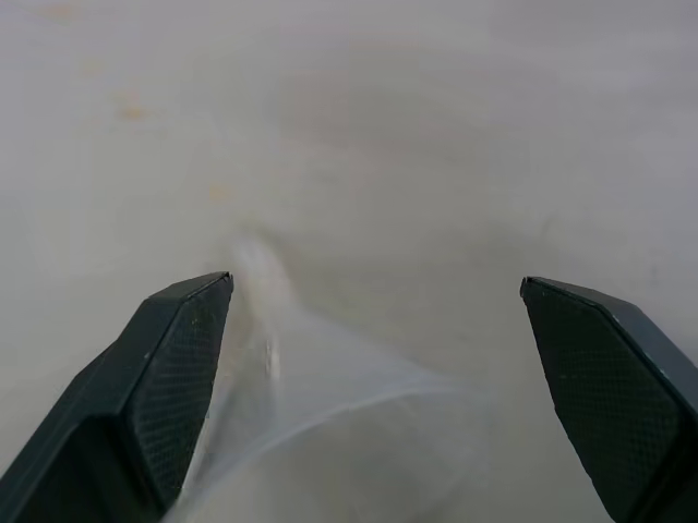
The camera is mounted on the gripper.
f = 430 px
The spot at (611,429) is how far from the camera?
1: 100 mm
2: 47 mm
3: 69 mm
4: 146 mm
3

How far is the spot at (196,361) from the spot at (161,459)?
18 mm.

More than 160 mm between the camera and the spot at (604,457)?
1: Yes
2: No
2

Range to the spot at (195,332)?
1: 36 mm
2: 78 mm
2

